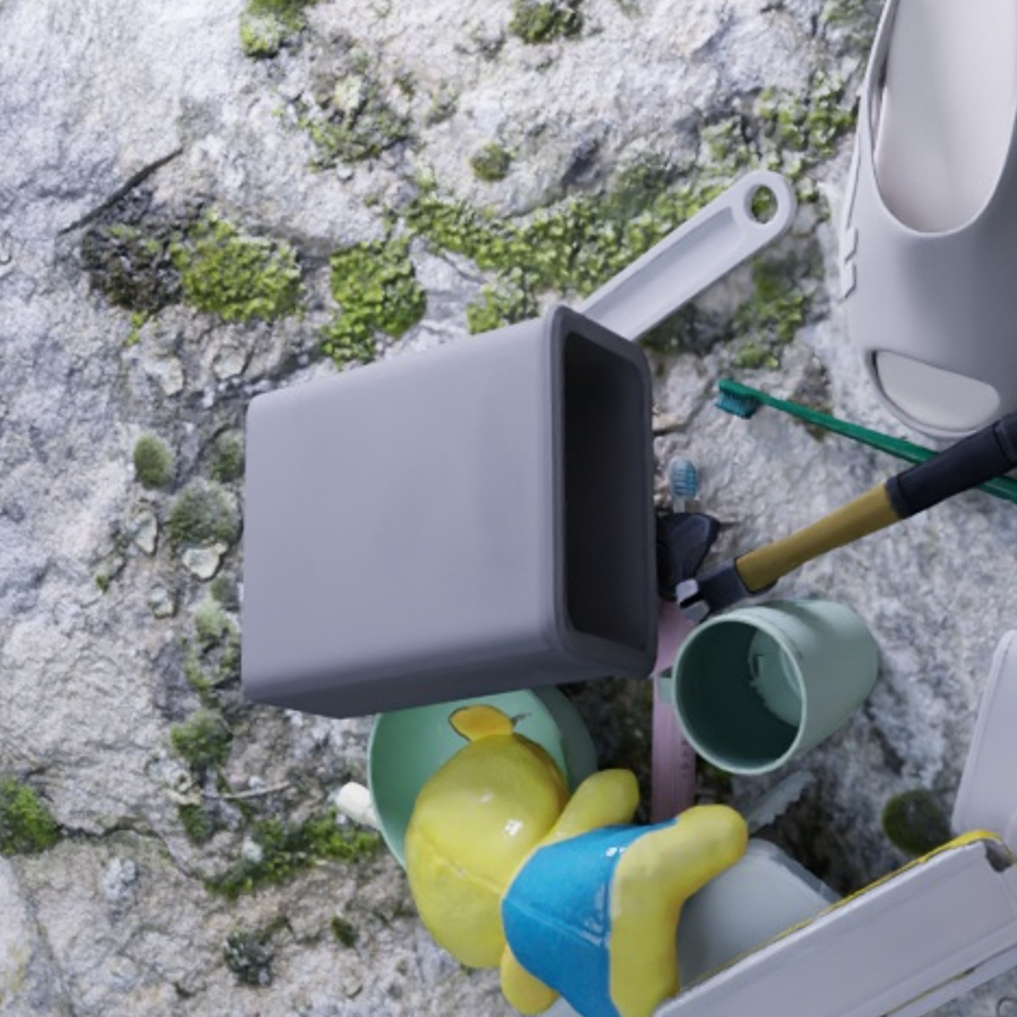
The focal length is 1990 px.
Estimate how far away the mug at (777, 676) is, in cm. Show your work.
Opposite edges: (671, 683), (876, 683)
True size ≈ 11.0 cm
Size in pixels = 876 - 671 = 205 px
Distance = focal length · true size / size in pixels = 1990 · 11.0 / 205 = 106.8 cm
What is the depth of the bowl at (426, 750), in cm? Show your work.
Opposite edges: (370, 797), (576, 710)
True size ≈ 13.4 cm
Size in pixels = √((576 - 370)² + (797 - 710)²) = 224 px
Distance = focal length · true size / size in pixels = 1990 · 13.4 / 224 = 119.0 cm
